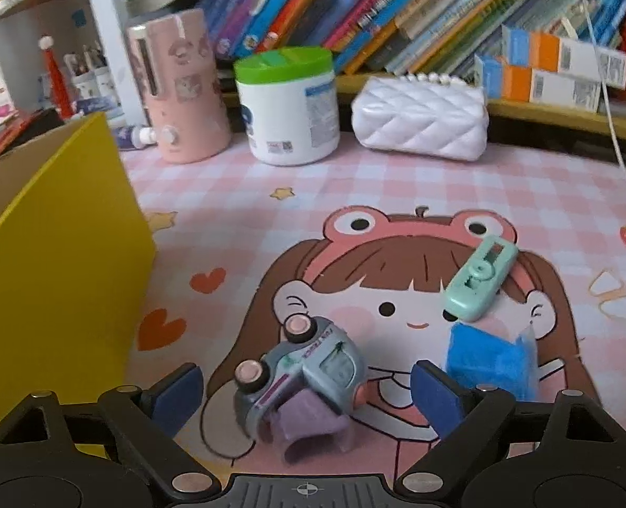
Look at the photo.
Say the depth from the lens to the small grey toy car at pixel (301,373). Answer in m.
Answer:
About 0.150 meters
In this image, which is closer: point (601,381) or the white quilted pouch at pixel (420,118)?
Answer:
Point (601,381)
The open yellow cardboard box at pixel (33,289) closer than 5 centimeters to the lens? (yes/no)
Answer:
No
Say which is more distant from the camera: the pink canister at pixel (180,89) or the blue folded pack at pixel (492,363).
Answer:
The pink canister
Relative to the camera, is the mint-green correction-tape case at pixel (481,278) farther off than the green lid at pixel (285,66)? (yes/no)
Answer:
No
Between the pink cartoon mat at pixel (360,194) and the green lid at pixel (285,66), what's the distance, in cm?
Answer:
About 12.6 centimeters
